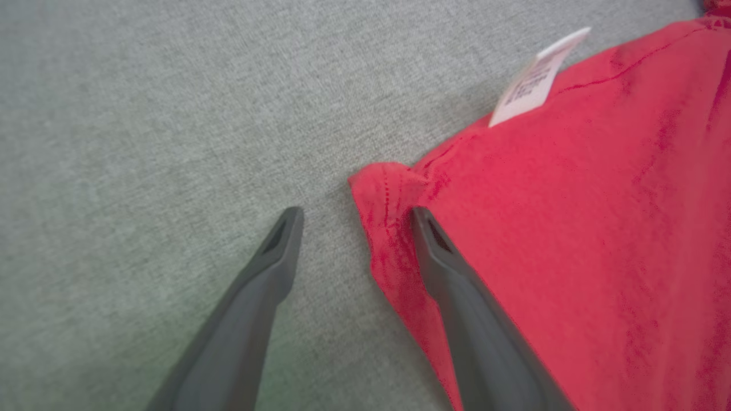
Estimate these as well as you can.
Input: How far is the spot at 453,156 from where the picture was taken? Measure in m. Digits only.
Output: 0.106
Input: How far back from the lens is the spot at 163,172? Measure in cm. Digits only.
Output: 9.5
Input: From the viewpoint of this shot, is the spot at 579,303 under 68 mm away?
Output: no
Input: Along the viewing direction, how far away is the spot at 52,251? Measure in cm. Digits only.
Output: 8.7
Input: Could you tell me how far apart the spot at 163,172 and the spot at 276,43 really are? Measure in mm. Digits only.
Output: 63
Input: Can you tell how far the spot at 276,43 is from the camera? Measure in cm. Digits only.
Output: 10.8
